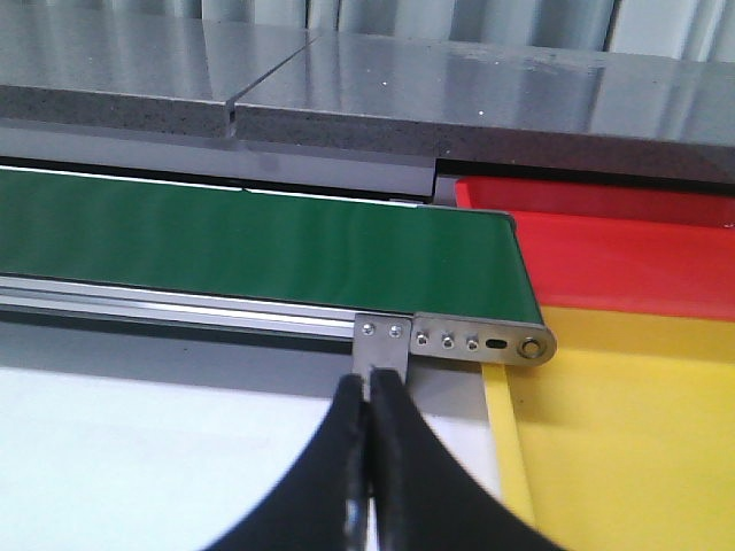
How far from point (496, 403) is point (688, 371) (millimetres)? 169 millimetres
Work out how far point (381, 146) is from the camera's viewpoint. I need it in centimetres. 59.8 centimetres
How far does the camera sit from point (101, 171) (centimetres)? 65.9 centimetres
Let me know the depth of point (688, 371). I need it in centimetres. 39.4 centimetres
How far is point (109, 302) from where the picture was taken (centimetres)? 33.2 centimetres
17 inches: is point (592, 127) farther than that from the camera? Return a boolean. True
